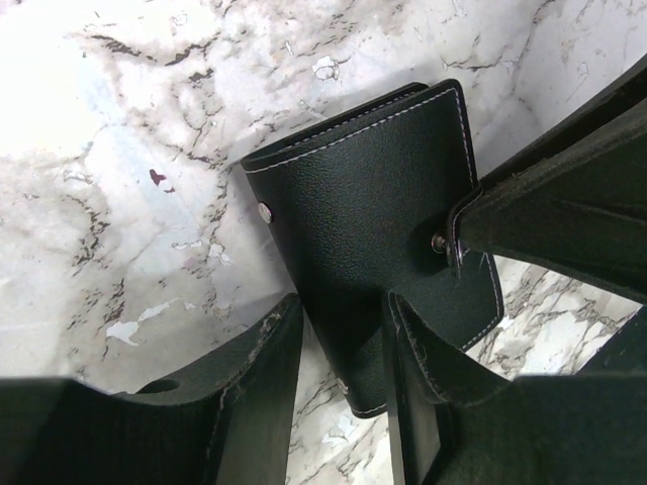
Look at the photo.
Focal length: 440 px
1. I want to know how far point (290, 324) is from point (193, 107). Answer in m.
approx 0.067 m
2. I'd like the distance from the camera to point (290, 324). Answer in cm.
Estimated at 11.7 cm.
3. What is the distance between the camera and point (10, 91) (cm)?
That's 11.1 cm.
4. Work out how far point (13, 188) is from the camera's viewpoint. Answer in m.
That's 0.115 m.
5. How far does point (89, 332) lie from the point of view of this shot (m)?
It's roughly 0.130 m from the lens.
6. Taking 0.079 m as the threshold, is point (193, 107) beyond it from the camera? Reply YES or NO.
YES
